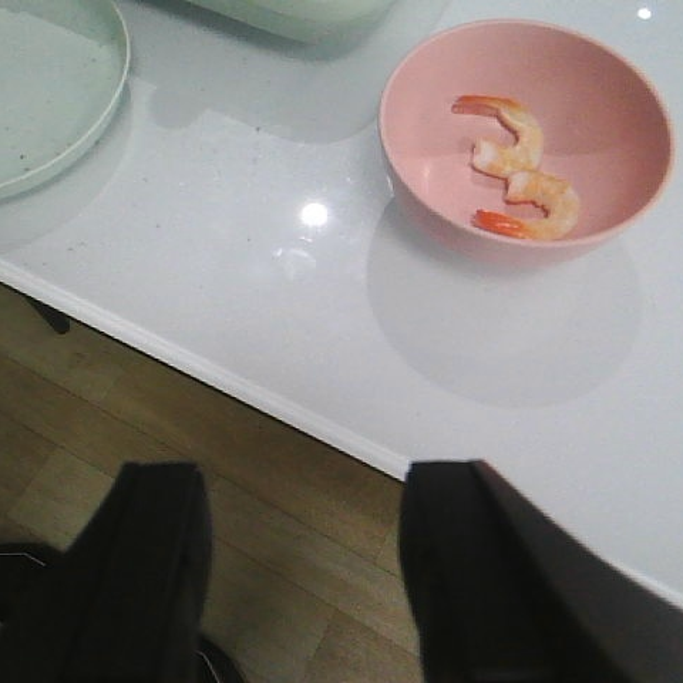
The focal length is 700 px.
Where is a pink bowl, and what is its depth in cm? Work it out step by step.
Location: (604, 121)
Edge pixels: (389, 170), (663, 109)
Size in the image = √((663 − 389)² + (170 − 109)²) = 281 px
True size ≈ 13.6 cm
Depth = focal length × true size ÷ size in the image = 700 × 13.6 ÷ 281 = 33.9 cm
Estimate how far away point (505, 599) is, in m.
0.080
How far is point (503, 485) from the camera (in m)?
0.100
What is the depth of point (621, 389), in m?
0.331
